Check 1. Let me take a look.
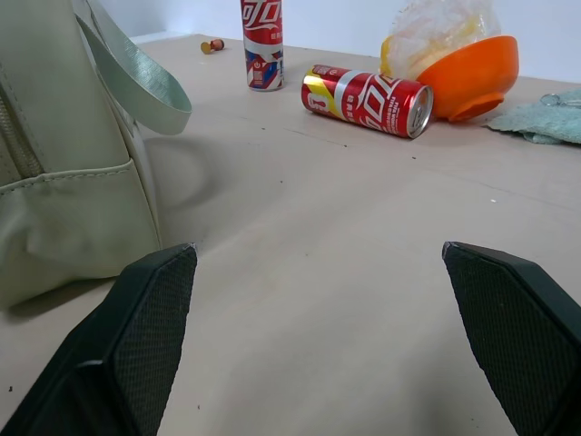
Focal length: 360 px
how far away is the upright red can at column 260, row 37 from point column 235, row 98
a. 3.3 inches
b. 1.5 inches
a
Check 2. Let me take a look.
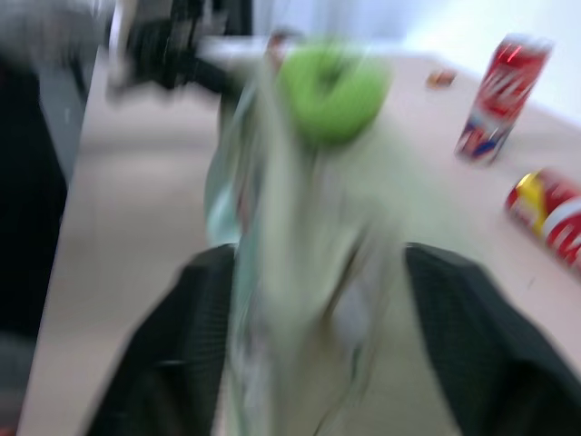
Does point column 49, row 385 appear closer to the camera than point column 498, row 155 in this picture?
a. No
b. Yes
b
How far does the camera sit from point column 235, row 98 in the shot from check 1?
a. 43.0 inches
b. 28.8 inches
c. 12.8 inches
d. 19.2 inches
d
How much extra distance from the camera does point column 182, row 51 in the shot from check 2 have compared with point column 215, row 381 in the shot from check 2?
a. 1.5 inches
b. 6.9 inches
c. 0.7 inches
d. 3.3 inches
b
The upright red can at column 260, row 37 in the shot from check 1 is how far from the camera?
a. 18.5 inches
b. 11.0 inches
a
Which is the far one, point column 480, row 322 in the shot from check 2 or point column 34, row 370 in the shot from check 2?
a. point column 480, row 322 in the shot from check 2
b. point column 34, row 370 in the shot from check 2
b
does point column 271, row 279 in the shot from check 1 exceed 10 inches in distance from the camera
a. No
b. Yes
a
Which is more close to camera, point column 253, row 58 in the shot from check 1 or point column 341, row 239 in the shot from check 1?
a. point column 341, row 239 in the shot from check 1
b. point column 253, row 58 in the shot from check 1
a
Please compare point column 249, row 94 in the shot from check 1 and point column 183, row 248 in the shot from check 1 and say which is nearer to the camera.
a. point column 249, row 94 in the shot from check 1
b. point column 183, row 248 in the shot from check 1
b
